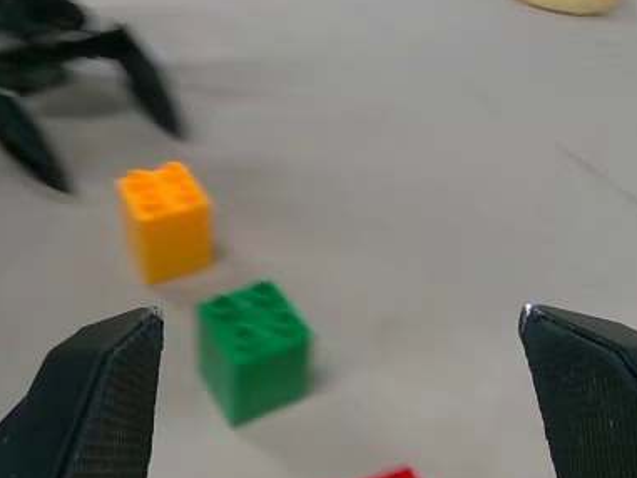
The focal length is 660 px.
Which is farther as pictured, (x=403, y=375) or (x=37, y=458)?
(x=403, y=375)

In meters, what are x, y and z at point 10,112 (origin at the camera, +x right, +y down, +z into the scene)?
(-0.149, -0.061, 0.314)

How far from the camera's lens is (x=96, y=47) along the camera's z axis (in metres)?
0.353

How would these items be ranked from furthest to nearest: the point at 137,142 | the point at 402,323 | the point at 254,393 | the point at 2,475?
the point at 137,142 → the point at 402,323 → the point at 254,393 → the point at 2,475

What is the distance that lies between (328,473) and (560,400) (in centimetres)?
14.4

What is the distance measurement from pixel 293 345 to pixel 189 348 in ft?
0.176

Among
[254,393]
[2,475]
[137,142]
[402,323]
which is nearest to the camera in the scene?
[2,475]

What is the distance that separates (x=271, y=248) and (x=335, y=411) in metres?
0.091

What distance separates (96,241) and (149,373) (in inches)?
8.47

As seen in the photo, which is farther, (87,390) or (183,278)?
(183,278)

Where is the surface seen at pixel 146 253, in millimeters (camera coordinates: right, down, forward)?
(-70, 6, 268)

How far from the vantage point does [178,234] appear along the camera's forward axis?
27.1cm

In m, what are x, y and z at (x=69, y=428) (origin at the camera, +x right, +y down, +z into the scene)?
(-0.025, 0.019, 0.064)

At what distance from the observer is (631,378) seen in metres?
0.075

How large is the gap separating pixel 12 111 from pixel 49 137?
0.128 feet

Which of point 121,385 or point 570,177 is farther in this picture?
point 570,177

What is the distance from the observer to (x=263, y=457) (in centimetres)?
22.2

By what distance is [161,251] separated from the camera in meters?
0.272

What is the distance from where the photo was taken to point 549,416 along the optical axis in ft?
0.311

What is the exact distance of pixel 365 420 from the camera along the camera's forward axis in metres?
0.238

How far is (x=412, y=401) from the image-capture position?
0.809ft

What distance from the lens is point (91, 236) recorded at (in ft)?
0.973
